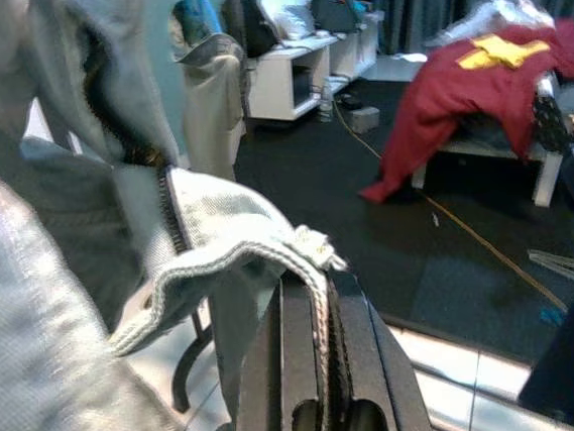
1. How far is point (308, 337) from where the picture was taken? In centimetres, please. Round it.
8 centimetres
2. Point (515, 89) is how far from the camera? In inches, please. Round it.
48 inches
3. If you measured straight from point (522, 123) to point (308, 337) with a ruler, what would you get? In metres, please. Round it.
1.34 metres
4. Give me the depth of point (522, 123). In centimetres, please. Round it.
119 centimetres
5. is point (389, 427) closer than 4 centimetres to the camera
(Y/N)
N
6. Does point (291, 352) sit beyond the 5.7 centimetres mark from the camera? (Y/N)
Y
